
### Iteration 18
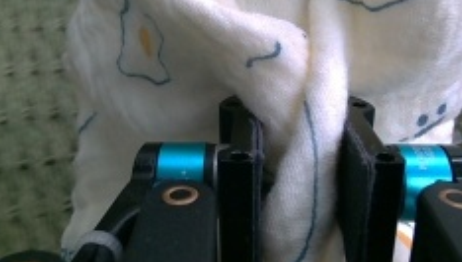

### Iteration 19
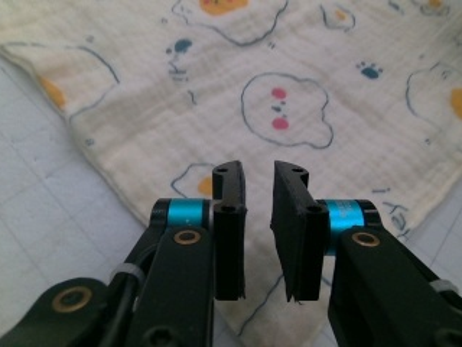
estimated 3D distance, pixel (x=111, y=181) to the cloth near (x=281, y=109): 9.6 centimeters
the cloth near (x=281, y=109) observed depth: 17.4 centimeters
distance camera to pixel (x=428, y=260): 14.0 centimeters
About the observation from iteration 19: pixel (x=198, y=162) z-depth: 14.8 centimeters
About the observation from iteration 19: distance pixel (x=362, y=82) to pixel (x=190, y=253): 17.6 centimeters
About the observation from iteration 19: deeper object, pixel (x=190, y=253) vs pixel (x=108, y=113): pixel (x=108, y=113)
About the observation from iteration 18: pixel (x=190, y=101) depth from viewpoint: 11.7 centimeters
